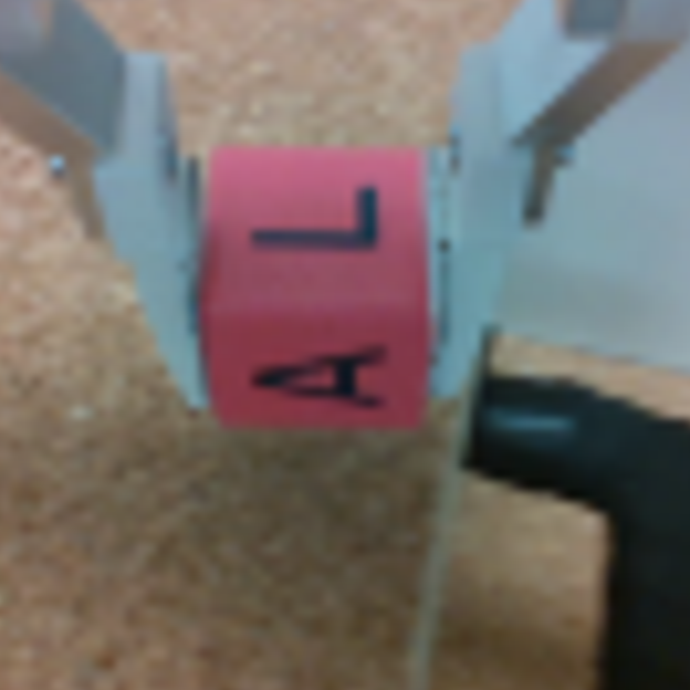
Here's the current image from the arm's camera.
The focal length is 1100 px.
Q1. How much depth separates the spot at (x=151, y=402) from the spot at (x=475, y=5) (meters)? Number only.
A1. 0.070

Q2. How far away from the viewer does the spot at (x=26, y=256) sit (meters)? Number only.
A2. 0.248

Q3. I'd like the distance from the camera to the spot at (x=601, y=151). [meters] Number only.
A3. 0.463

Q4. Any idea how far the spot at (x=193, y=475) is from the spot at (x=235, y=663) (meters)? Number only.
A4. 0.039

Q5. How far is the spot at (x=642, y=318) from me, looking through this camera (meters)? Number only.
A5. 0.511

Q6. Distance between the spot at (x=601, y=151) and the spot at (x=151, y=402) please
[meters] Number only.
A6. 0.294

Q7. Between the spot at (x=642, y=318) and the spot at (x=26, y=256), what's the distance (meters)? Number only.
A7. 0.336

